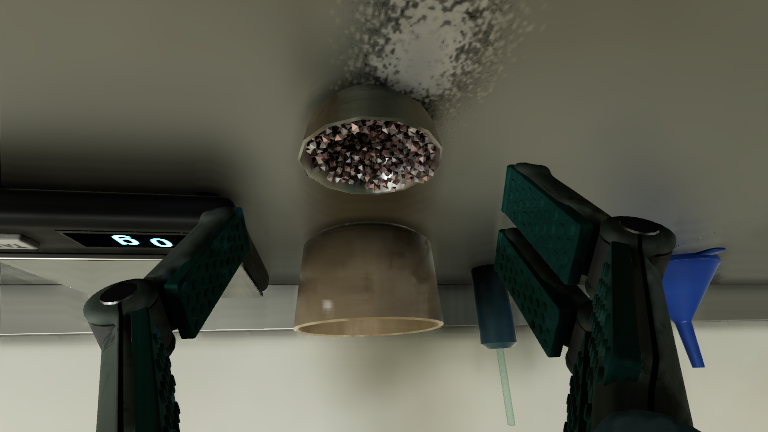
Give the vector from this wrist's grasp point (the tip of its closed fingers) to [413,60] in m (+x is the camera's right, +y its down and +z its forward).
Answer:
(0.015, -0.071, 0.019)

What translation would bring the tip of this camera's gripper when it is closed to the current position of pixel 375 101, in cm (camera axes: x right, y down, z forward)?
(0.0, -5.2, 1.3)

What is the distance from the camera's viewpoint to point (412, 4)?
127 mm

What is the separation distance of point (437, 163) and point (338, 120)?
0.054 metres

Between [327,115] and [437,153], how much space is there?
5.1 centimetres

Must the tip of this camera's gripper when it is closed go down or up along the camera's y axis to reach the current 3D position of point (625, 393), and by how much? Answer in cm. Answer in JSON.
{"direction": "down", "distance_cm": 1.8}

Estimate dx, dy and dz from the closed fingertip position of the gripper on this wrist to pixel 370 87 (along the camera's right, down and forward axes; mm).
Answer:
(-2, -60, 21)

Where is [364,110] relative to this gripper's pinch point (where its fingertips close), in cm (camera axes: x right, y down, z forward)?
(-0.4, -4.7, 0.9)

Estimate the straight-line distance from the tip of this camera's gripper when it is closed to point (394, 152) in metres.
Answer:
0.063

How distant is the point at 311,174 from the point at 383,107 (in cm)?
5.4

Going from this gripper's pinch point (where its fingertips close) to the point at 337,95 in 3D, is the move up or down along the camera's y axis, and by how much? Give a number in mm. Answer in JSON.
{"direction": "up", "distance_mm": 56}

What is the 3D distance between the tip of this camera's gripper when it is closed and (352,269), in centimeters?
15.3

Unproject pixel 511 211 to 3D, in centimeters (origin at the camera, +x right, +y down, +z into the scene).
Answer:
(4.5, -0.2, 12.9)

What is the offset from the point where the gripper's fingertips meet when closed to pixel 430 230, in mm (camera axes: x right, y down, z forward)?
(45, 6, 201)

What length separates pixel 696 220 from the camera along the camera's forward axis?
33.3cm

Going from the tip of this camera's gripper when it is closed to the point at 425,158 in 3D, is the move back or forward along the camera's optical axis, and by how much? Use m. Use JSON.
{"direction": "forward", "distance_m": 0.040}

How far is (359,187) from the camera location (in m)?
0.196

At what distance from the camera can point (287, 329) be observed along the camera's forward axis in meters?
0.476

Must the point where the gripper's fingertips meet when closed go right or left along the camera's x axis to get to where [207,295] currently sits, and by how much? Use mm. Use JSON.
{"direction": "left", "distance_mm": 47}

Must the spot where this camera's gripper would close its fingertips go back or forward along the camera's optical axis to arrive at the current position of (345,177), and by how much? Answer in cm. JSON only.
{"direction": "forward", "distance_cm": 5.7}
